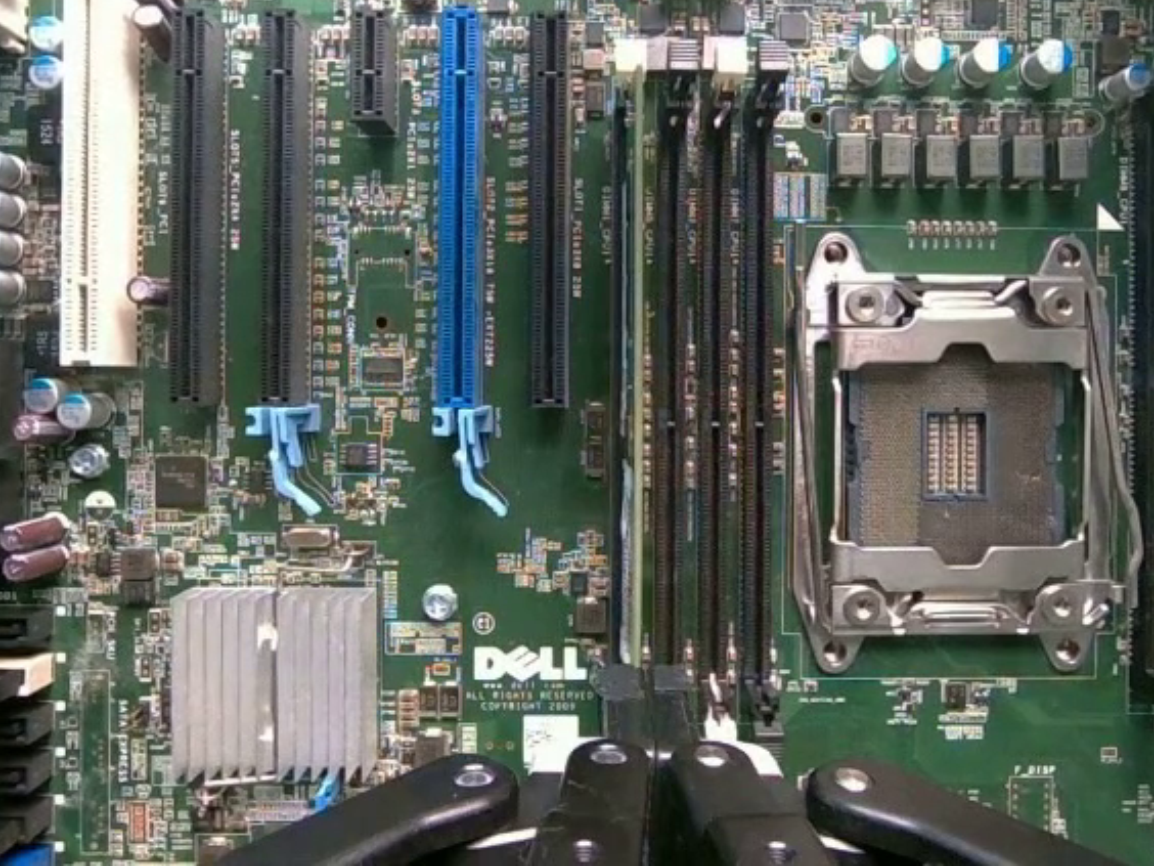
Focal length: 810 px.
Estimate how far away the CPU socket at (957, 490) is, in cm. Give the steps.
Actual size ≈ 8.3 cm
Opposite edges: (957, 277), (957, 633)
Apparent size = 633 − 277 = 356 px
Distance from the camera = focal length × actual size / apparent size = 810 × 8.3 / 356 = 18.9 cm
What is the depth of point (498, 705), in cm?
19.0
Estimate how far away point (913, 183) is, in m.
0.191
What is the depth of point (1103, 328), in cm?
19.1
